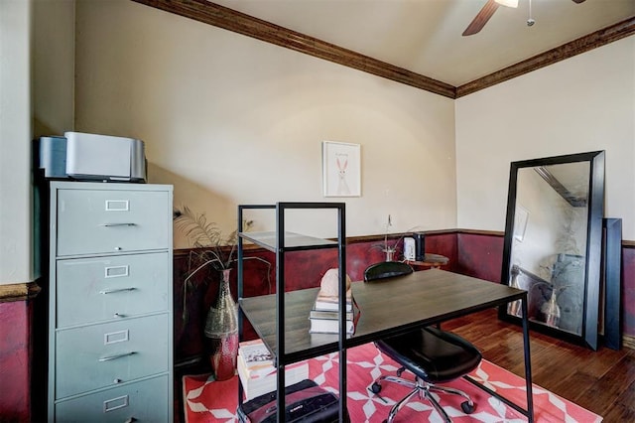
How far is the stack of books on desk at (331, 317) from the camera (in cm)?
104.8
